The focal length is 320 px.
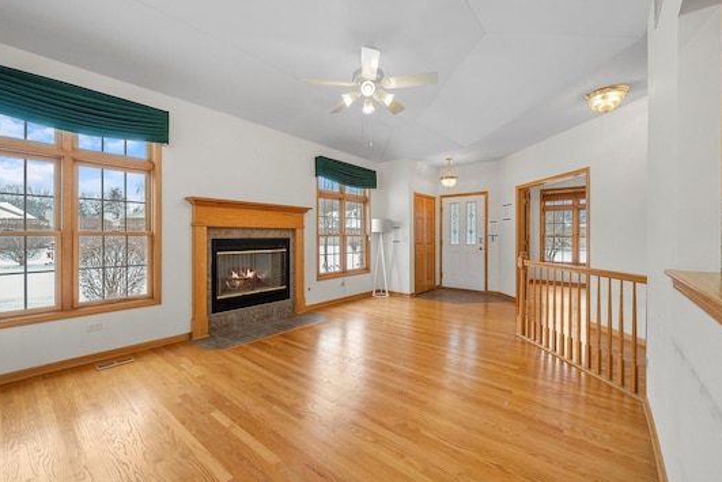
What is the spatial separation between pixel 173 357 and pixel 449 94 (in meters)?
4.15

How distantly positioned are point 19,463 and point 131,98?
3134mm

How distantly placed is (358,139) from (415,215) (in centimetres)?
208

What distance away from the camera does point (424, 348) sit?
346 cm

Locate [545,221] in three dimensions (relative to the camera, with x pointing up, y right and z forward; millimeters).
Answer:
(543, 5092, 8996)

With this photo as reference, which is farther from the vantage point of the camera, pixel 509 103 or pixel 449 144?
pixel 449 144

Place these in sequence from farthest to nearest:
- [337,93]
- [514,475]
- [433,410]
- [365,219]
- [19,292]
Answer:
[365,219] → [337,93] → [19,292] → [433,410] → [514,475]

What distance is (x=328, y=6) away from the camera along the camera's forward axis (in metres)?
2.35

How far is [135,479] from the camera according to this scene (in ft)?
5.24

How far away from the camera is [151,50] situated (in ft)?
9.13

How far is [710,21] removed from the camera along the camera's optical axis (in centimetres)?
138

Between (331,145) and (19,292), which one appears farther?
(331,145)

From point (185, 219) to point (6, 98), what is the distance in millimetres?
1711

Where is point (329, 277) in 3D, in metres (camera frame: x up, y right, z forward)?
(-0.63, -0.56, 5.56)

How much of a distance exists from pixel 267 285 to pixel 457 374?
294 cm

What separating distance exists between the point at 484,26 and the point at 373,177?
3.87 m

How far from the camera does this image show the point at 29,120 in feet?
8.43

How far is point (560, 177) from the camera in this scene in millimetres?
4854

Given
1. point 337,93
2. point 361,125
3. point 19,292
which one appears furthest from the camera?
point 361,125

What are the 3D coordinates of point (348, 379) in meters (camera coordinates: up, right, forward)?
(-1.17, -0.11, 2.73)

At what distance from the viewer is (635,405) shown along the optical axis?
235cm

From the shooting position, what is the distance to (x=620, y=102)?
339 cm
